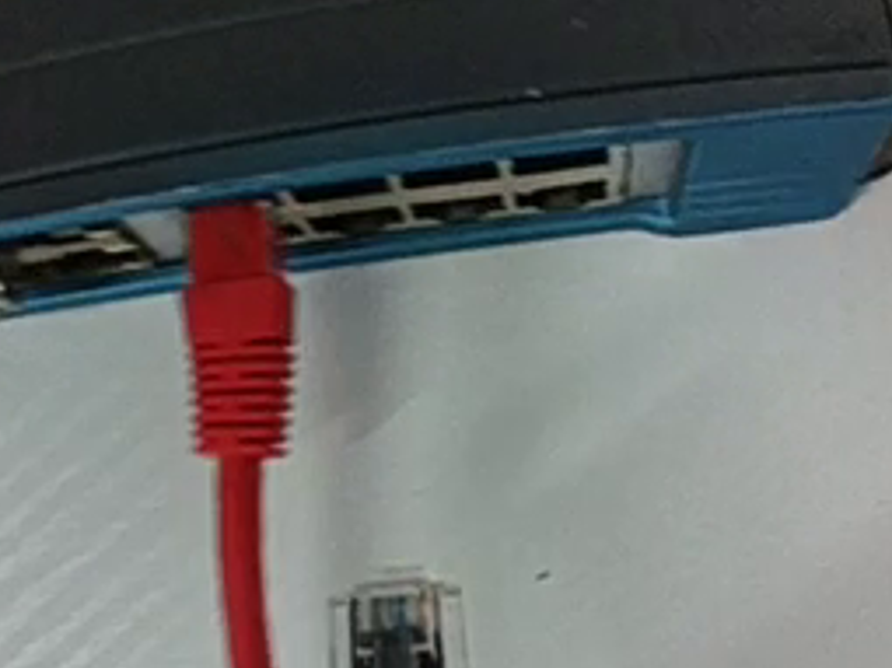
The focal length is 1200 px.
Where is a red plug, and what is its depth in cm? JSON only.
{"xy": [232, 295], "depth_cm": 14.5}
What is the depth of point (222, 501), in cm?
14.6
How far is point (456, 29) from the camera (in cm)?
13.4
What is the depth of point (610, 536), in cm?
16.6
